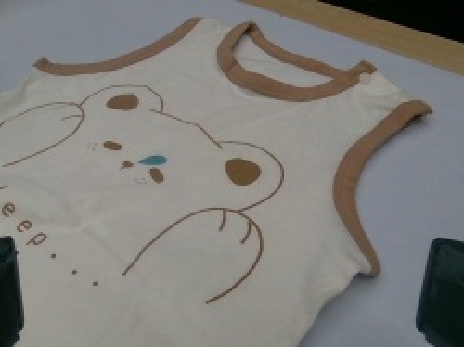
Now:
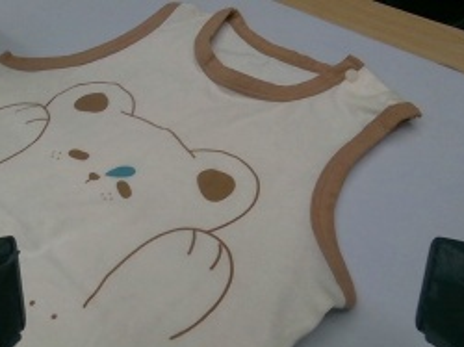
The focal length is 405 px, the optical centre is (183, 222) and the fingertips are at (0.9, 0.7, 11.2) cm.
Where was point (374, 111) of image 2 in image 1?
[388, 108]
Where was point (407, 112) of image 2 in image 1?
[419, 109]
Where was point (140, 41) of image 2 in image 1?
[166, 50]
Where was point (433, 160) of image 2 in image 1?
[446, 151]
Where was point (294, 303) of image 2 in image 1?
[322, 269]
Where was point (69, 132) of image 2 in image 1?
[103, 127]
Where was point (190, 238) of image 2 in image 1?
[220, 216]
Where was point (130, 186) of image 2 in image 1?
[162, 172]
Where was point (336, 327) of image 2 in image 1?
[363, 292]
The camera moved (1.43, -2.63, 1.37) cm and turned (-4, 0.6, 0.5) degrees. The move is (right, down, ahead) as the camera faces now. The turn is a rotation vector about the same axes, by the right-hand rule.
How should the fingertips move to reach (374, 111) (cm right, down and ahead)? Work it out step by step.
In image 1: (388, 108)
Lens distortion: small
With the camera's turn undone = (388, 108) rotated by (4, -0.6, -0.5) degrees = (386, 76)
Shift in y = 76 − 111 = -35 px
Pixels from centre = 76 − 222 = -146 px
Depth = (focal length × move down − pixels from centre × move ahead) / shift = (405 × (-2.63) − (-146) × 1.37) / (-35) = (-1065.15 − (-200.02)) / (-35) = -865.13 / (-35) = 24.7 cm
Right of the camera ≈ 11.8 cm
Down from the camera ≈ -6.8 cm
From the fingertips = (right, down, depth) − fingertips = (11.8, -6.8, 24.7) − (0.9, 0.7, 11.2) = (10.9, -7.5, 13.5) cm
Would the fingertips close on that exact spot? no
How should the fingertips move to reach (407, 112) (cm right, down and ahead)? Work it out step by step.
In image 1: (419, 109)
Lens distortion: small
With the camera's turn undone = (419, 109) rotated by (4, -0.6, -0.5) degrees = (417, 77)
Shift in y = 77 − 112 = -35 px
Pixels from centre = 77 − 222 = -145 px
Depth = (focal length × move down − pixels from centre × move ahead) / shift = (405 × (-2.63) − (-145) × 1.37) / (-35) = (-1065.15 − (-198.65)) / (-35) = -866.5 / (-35) = 24.8 cm
Right of the camera = (x − centre x) × depth / focal length = (407 − 183) × 24.8 / 405 = 13.7 cm
Down from the camera = (y − centre y) × depth / focal length = (112 − 222) × 24.8 / 405 = -6.7 cm
From the fingertips = (right, down, depth) − fingertips = (13.7, -6.7, 24.8) − (0.9, 0.7, 11.2) = (12.8, -7.4, 13.6) cm
Would the fingertips close on that exact spot? no
